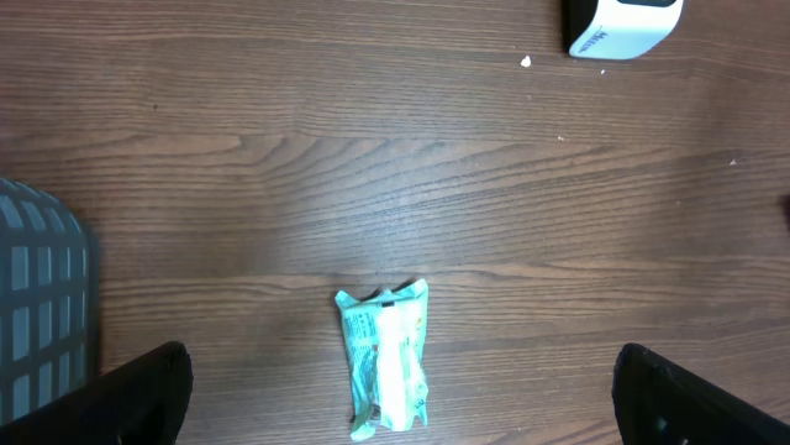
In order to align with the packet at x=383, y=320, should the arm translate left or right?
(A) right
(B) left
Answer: B
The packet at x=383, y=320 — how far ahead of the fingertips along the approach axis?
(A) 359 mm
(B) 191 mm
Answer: B
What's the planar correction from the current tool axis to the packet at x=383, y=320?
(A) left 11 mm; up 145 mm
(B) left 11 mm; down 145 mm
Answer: B
